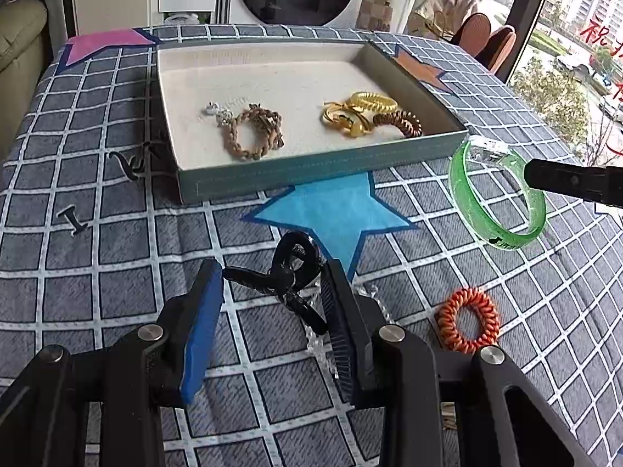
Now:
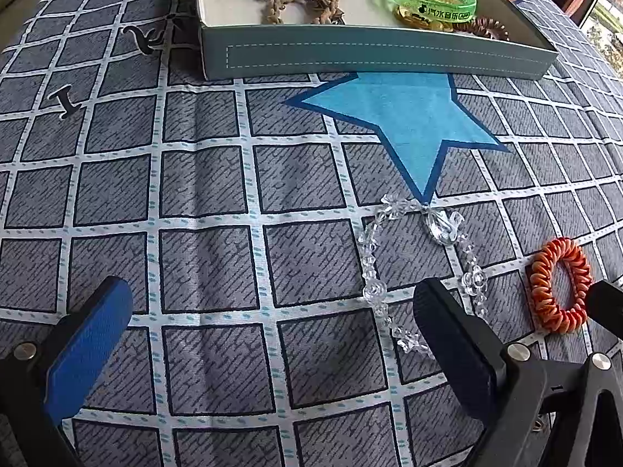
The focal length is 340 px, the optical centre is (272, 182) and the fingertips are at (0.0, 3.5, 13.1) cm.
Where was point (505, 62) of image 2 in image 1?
[417, 152]
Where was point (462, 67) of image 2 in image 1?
[380, 165]
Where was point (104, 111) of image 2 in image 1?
[108, 230]
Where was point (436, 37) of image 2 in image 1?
[356, 150]
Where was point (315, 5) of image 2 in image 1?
[262, 127]
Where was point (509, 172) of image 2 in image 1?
[418, 245]
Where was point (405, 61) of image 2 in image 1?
[332, 171]
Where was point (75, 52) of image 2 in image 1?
[71, 173]
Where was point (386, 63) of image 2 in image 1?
[316, 175]
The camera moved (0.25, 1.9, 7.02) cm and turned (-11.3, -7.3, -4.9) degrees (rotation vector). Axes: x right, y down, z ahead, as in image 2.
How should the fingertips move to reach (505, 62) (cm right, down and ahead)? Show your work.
Same point in image 1: (417, 152)
Lens distortion: too large to triangulate
Depth by eye: about 20.1 cm
Right of the camera: about 17.7 cm
Down from the camera: about -9.1 cm
From the fingertips = (right, down, depth) - fingertips = (17.7, -9.1, 20.1) - (0.0, 3.5, 13.1) = (17.7, -12.6, 7.0) cm
Is that point where the fingertips would close? no
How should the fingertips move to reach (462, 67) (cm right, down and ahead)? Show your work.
Same point in image 1: (380, 165)
Lens distortion: too large to triangulate
Depth by eye: about 20.2 cm
Right of the camera: about 13.4 cm
Down from the camera: about -8.1 cm
From the fingertips = (right, down, depth) - fingertips = (13.4, -8.1, 20.2) - (0.0, 3.5, 13.1) = (13.4, -11.6, 7.1) cm
Is that point where the fingertips would close? no
